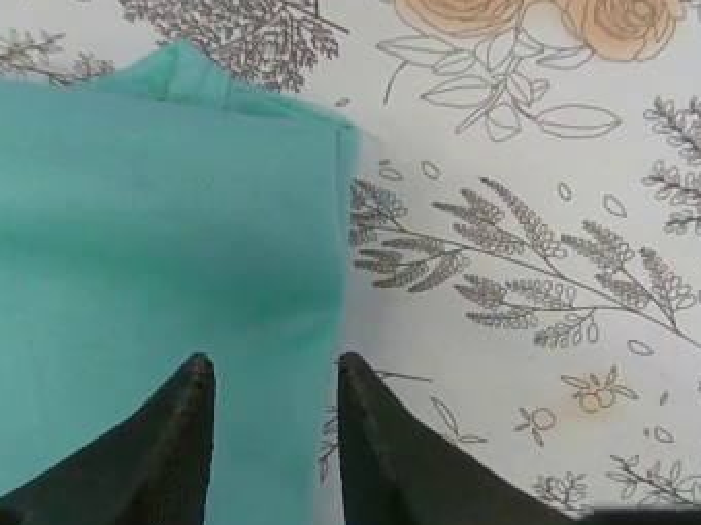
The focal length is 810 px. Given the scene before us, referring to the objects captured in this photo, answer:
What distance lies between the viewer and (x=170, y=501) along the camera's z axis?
90mm

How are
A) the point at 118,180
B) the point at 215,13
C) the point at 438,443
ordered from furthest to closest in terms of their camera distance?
the point at 215,13, the point at 118,180, the point at 438,443

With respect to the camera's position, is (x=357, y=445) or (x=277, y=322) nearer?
(x=357, y=445)

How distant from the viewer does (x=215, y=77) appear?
21.0 centimetres

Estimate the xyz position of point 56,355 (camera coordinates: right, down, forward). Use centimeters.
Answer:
(-7.4, 2.3, 19.9)

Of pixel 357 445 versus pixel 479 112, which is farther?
pixel 479 112

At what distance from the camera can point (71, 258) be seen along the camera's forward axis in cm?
19.3

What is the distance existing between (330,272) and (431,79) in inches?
2.29

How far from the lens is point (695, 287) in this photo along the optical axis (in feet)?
0.701

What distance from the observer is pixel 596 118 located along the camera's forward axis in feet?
0.695

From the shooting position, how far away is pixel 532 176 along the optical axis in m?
0.213

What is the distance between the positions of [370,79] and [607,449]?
114 millimetres

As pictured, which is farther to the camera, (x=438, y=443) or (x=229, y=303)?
(x=229, y=303)

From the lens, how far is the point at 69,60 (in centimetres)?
21.1

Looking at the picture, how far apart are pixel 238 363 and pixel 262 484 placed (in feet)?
0.110

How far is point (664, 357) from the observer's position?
21.5 cm

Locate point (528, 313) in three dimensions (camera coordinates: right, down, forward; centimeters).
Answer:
(4.6, 1.3, 21.4)

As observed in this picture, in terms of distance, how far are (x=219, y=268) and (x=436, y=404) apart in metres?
0.068

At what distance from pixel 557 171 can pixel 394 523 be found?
15.2 cm

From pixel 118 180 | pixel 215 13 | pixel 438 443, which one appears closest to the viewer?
pixel 438 443

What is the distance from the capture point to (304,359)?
0.203 metres

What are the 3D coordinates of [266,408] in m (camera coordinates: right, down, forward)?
(-0.021, 0.037, 0.206)
